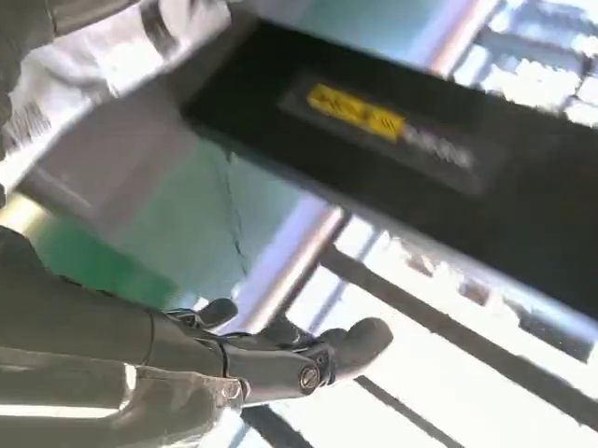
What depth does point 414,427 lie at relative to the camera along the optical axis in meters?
2.474

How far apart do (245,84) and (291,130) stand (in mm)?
81

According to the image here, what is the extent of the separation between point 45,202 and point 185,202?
0.192 meters

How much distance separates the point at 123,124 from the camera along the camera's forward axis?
37.0 cm

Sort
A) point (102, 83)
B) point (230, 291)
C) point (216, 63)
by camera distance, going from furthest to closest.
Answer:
point (230, 291) → point (216, 63) → point (102, 83)

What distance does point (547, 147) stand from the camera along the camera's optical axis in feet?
1.021

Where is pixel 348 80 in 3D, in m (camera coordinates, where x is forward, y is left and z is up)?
(0.381, -0.046, 0.134)

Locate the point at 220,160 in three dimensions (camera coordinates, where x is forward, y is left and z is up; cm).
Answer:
(53.5, 10.4, 8.5)

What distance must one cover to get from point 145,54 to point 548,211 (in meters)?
0.301

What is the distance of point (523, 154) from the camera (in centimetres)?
31.3

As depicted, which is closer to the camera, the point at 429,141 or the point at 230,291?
the point at 429,141

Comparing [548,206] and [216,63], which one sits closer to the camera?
[548,206]

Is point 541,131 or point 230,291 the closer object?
point 541,131

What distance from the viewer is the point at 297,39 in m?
0.419

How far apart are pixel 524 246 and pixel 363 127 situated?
159 mm

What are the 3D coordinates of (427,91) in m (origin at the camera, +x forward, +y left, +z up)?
(0.356, -0.111, 0.115)

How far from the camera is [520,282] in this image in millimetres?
280

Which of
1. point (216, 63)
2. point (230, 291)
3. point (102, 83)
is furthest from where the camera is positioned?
point (230, 291)

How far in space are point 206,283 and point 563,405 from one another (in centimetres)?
235.9

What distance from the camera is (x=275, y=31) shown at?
1.419ft

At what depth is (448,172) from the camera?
322 mm

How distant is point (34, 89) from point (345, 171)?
9.04 inches

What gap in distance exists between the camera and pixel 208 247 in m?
0.631
